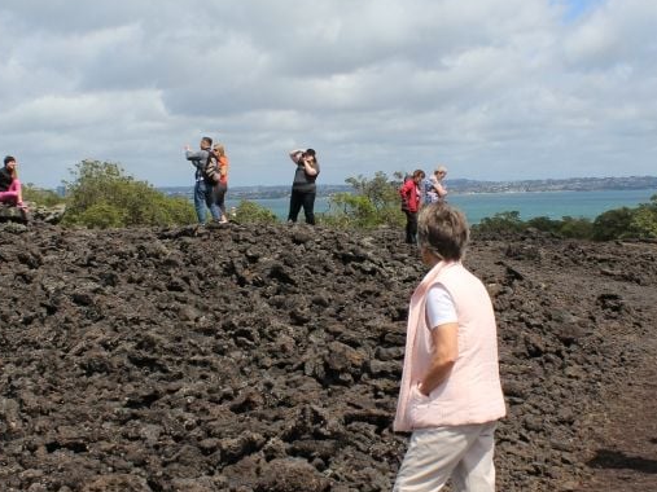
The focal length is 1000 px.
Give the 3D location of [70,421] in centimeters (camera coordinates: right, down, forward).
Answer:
(-176, 120, 695)

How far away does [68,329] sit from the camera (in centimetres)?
914

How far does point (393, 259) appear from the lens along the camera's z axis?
1432cm

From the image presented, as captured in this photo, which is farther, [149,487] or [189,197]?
[189,197]

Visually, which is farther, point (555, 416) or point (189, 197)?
point (189, 197)

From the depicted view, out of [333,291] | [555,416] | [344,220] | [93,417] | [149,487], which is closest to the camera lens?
[149,487]

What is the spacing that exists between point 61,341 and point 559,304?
302 inches

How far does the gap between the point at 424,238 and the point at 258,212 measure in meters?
23.8

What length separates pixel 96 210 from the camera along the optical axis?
27150 millimetres

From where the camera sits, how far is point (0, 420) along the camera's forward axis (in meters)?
6.87

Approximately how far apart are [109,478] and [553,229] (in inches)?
1578

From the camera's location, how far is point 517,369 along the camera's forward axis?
382 inches

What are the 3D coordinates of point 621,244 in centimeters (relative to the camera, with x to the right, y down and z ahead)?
(802, -5, 2726)

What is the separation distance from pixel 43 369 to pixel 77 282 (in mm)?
2576

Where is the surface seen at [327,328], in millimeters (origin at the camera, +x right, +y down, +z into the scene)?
(-10, 790, 9681)

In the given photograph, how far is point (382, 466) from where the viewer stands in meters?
6.66

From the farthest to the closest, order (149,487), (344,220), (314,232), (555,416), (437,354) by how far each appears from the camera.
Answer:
(344,220) → (314,232) → (555,416) → (149,487) → (437,354)

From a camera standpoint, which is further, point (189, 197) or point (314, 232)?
point (189, 197)

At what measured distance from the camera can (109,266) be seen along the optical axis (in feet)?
37.4

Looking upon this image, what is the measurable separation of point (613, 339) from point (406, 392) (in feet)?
28.8

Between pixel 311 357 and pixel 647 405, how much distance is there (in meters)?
3.27

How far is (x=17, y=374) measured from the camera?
7933 millimetres

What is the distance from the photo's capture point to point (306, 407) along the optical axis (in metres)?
6.94
